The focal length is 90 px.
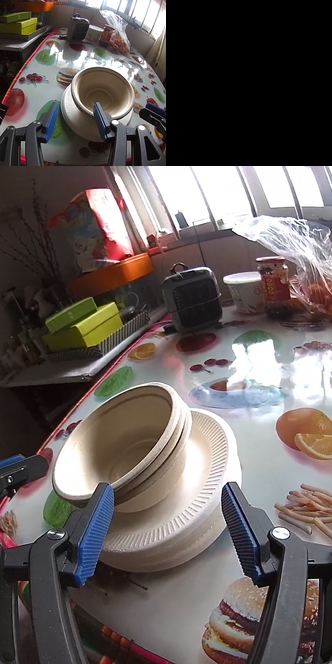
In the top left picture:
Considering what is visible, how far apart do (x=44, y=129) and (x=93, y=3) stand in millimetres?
877

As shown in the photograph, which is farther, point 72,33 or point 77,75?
point 72,33

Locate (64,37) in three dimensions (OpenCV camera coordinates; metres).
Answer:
(-0.101, -0.254, 0.461)

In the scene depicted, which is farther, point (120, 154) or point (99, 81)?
point (99, 81)

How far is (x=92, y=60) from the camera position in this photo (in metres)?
0.380

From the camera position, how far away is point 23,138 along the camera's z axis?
0.194ft

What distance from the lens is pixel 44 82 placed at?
0.788ft

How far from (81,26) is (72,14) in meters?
0.364

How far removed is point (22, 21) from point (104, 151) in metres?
0.629

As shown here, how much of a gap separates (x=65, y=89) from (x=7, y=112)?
0.159 meters

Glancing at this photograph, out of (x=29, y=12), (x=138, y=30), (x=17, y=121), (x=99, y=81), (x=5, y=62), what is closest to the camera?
(x=17, y=121)

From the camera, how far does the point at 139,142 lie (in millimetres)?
53

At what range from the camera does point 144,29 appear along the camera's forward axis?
67.6 centimetres

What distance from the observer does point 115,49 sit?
55.4cm

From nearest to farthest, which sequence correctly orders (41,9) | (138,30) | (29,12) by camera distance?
(29,12), (41,9), (138,30)

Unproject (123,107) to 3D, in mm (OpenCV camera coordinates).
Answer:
(81, 49, 167)

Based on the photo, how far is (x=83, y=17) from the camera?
0.639m

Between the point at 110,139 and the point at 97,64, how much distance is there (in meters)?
0.330

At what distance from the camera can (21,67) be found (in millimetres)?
255

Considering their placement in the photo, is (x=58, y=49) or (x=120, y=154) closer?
(x=120, y=154)

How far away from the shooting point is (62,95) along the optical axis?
0.232 m

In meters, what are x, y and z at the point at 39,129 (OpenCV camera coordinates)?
(-0.039, 0.043, 0.070)

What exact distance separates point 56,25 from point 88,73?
70.4cm
